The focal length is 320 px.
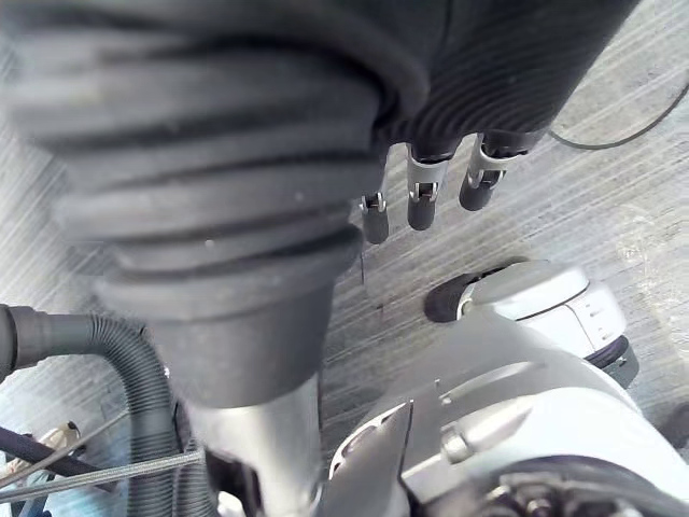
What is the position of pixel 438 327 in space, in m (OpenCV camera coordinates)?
(0.189, 0.105, 0.598)

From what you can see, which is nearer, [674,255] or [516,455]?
[516,455]

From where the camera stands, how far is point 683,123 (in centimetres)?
45.0

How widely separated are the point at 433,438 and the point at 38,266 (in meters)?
1.337

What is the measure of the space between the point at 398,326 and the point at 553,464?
526 millimetres

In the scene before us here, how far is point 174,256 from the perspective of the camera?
42mm

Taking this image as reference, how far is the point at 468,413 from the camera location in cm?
13.1

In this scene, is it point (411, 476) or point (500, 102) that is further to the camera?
point (411, 476)

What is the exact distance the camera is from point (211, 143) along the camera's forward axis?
3.8 centimetres

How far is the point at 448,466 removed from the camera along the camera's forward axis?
0.117m

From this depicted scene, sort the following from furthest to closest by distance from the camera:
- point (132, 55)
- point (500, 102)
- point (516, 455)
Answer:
point (516, 455) → point (500, 102) → point (132, 55)

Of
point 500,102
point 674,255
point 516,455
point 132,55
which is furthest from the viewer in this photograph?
point 674,255

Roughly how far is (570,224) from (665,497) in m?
0.518

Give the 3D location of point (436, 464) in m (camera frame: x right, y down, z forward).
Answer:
(0.037, 0.072, 0.120)

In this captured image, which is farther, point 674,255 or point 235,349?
point 674,255

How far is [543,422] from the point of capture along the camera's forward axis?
0.379ft

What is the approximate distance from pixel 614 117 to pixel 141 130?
2.139 ft

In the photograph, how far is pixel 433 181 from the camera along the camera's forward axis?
0.548ft

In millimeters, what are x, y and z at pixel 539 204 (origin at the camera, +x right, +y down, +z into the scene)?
(326, -106, 521)

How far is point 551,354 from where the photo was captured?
0.523 ft

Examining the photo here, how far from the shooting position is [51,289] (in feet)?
3.328

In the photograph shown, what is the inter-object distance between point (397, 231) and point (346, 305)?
18.2cm
